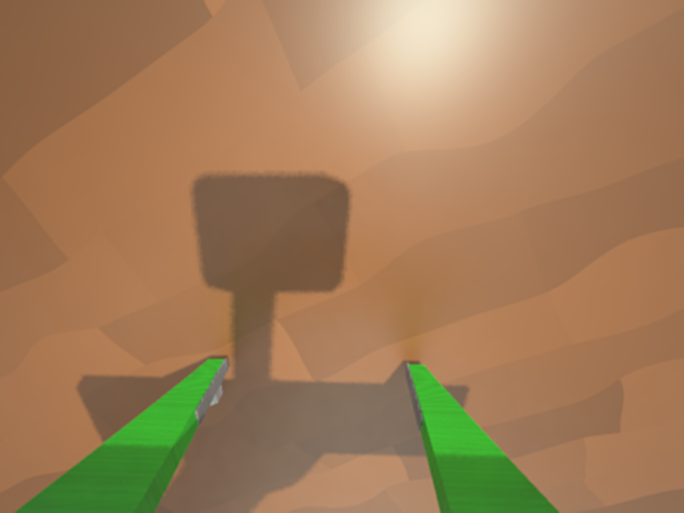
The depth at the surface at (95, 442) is 13.4 cm.
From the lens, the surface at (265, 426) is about 12.6 cm away.
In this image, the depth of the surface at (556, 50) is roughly 6.8 cm.
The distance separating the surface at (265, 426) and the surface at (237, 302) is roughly 6.7 cm.
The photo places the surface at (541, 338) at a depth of 10.4 cm.
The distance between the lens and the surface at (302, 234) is 8.9 cm.
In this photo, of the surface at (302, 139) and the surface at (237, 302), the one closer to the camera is the surface at (302, 139).
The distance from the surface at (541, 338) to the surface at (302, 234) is 9.6 cm.
